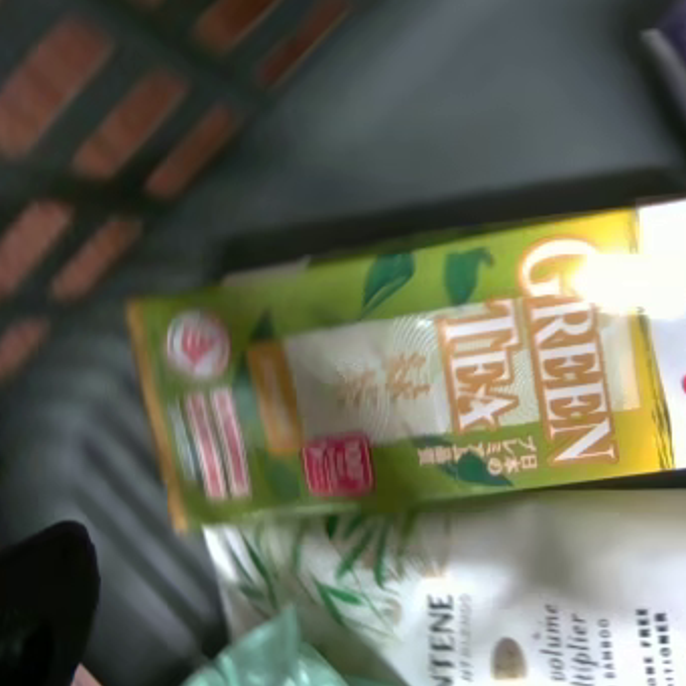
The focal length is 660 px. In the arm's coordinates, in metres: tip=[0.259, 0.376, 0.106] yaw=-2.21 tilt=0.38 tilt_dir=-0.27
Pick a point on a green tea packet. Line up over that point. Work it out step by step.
Green tea packet: pixel (531, 356)
Where the gripper would land: (453, 470)
Offset right in the image ≈ 0.015 m
Offset up in the image ≈ 0.025 m
Image right, in the arm's axes = (cos(yaw), sin(yaw)) = (cos(-2.21), sin(-2.21)) = (-0.597, -0.803)
Image up, in the arm's axes = (-sin(yaw), cos(yaw)) = (0.803, -0.597)
Move = offset right · image right + offset up · image up = 0.015 · (-0.597, -0.803) + 0.025 · (0.803, -0.597) = (0.011, -0.027) m
Goal = tip + move = (0.259, 0.376) + (0.011, -0.027) = (0.270, 0.349) m
Distance to move = √(0.011² + (-0.027)²) = 0.029 m
Lined up before moving (within 0.02 m)? 0.029 ≥ 0.02, so no
